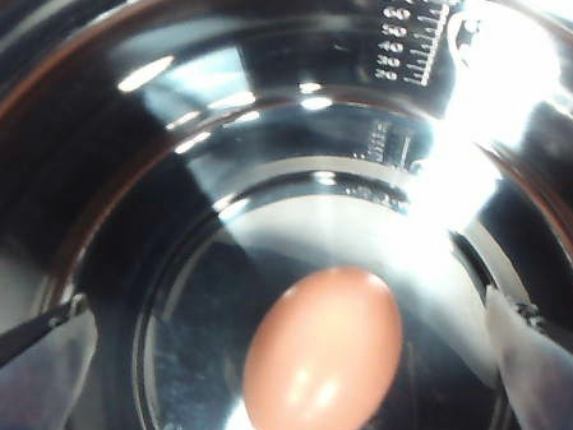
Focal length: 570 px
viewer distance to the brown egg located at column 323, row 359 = 16.3 centimeters
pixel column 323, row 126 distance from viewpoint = 22.0 centimeters
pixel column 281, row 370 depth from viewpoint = 16.6 centimeters
